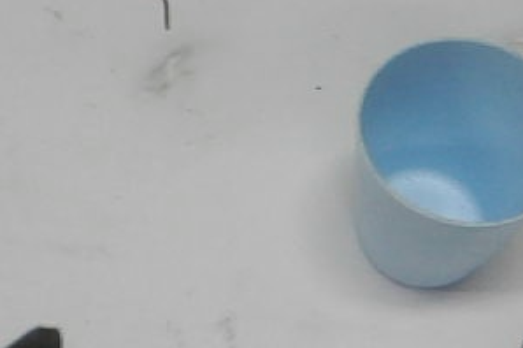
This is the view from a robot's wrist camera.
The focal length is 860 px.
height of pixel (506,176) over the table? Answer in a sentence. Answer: Its height is 2.9 centimetres.
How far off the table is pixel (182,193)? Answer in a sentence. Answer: It's 0.0 centimetres up.
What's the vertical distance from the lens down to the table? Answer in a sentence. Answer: The camera is at 32.6 centimetres.
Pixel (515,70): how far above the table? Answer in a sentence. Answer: It's 7.1 centimetres up.
